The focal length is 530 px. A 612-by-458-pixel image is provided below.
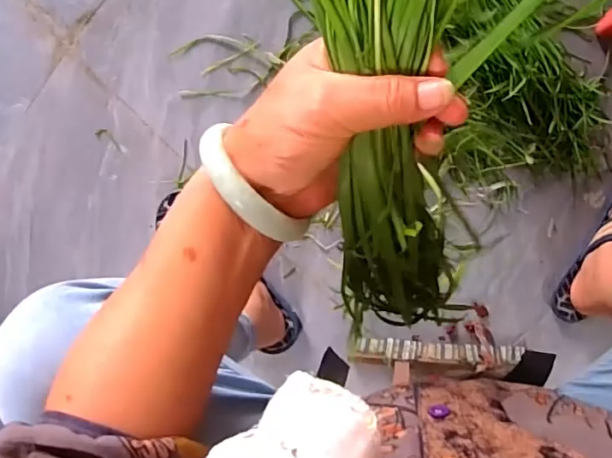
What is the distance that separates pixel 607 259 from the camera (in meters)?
0.603

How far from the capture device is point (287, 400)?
0.201 m

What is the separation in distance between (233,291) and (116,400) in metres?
0.086

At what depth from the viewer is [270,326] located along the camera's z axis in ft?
2.323

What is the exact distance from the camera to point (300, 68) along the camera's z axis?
255 millimetres

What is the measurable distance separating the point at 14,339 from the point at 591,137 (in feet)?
2.346

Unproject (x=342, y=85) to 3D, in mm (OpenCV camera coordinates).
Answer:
(16, -66, 236)

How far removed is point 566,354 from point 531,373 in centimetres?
37.0

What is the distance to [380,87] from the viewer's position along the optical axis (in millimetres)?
231

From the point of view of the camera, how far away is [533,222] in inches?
27.10

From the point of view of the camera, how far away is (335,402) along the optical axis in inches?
7.87

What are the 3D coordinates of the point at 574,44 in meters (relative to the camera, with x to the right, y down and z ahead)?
(0.359, -0.257, 0.617)

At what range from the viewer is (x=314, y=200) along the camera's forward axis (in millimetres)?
279

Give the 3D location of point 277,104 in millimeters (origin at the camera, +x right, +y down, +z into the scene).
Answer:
(-14, -60, 248)

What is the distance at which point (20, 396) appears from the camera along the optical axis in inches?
11.26
